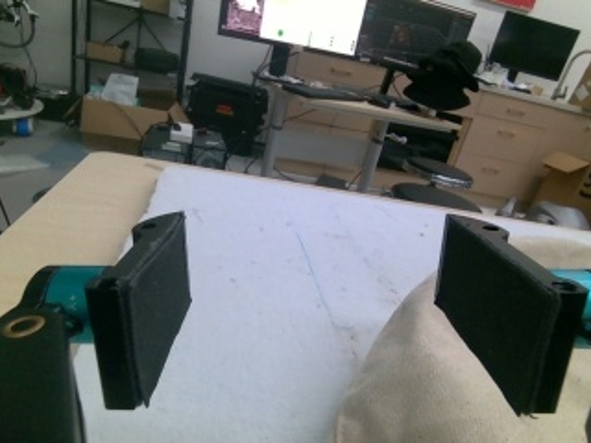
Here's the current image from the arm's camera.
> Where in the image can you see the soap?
soap not found
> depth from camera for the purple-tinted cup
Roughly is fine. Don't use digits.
no purple-tinted cup visible
> Along the viewing direction, how far away is the cap? Roughly is fine. Don't use digits.
fourteen centimetres
